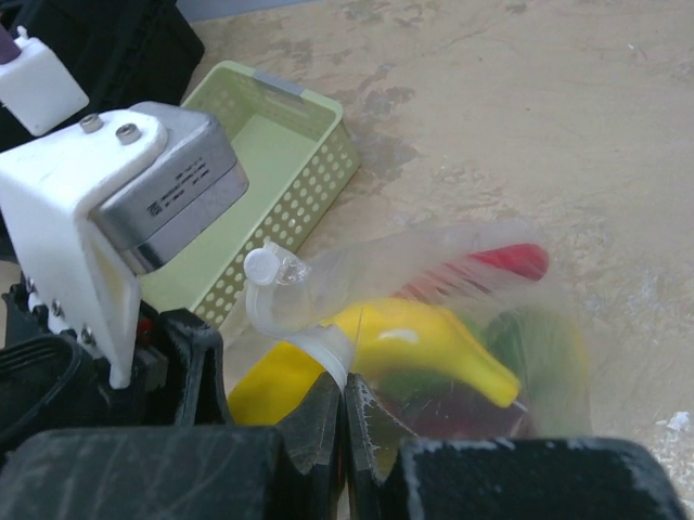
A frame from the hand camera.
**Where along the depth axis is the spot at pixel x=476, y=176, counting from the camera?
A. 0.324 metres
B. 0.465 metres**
B.

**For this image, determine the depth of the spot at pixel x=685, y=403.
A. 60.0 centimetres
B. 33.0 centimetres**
B.

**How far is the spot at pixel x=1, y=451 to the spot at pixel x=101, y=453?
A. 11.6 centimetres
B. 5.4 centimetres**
A.

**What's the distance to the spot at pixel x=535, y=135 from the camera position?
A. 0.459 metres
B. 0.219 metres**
A.

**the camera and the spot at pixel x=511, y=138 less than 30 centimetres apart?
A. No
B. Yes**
A.

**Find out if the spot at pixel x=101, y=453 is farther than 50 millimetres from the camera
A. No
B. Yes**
A.

